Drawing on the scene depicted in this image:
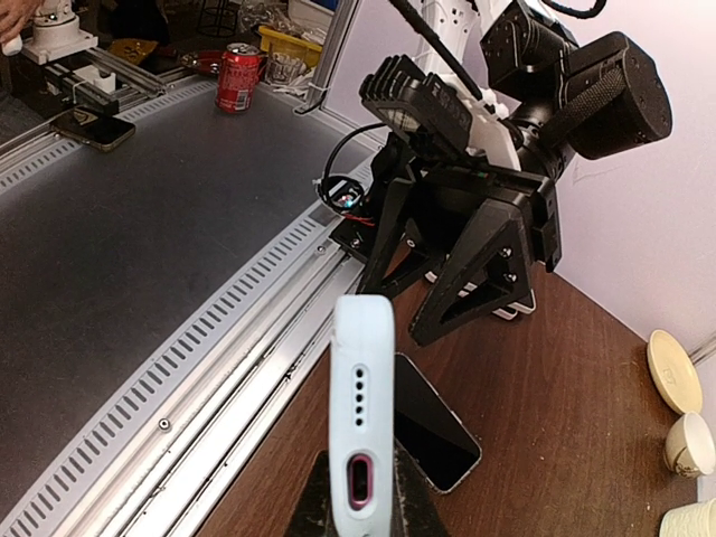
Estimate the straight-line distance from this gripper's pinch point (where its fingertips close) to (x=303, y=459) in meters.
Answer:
0.246

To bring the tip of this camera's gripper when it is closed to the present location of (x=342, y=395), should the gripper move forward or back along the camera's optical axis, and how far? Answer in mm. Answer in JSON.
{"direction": "back", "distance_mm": 20}

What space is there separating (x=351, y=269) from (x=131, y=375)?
0.924 feet

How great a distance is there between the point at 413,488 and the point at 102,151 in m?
0.576

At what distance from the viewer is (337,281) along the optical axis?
448mm

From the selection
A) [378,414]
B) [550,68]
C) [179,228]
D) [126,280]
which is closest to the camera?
[378,414]

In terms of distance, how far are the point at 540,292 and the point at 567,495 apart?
33.0cm

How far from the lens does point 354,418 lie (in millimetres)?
71

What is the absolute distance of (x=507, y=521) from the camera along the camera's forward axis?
31.4 cm

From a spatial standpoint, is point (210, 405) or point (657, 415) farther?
point (657, 415)

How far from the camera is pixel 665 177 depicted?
496 mm

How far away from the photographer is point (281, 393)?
337 mm

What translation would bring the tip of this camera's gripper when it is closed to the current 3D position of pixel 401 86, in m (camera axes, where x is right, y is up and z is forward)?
(0.014, 0.129, 0.053)

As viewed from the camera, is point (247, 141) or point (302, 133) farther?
point (302, 133)

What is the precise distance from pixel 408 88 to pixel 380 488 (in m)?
0.141

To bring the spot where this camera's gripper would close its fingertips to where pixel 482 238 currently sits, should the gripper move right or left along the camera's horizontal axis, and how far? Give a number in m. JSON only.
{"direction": "right", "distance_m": 0.055}

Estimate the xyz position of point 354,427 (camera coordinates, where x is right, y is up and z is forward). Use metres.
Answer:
(-0.002, -0.032, 0.070)

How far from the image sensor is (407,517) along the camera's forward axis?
0.202 ft

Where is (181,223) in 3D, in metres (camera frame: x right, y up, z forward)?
(-0.217, 0.051, 0.417)

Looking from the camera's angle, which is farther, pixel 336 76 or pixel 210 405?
pixel 336 76

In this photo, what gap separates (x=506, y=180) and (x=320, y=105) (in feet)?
1.985

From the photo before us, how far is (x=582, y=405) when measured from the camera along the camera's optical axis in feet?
1.484

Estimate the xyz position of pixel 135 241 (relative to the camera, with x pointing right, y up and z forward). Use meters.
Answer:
(-0.258, 0.028, 0.377)

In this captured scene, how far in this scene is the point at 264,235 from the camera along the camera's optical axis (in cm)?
45.3

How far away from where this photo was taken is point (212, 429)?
0.290 metres

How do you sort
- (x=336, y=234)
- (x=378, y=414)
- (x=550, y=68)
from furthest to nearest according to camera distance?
(x=336, y=234) → (x=550, y=68) → (x=378, y=414)

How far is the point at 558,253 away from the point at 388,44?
548 millimetres
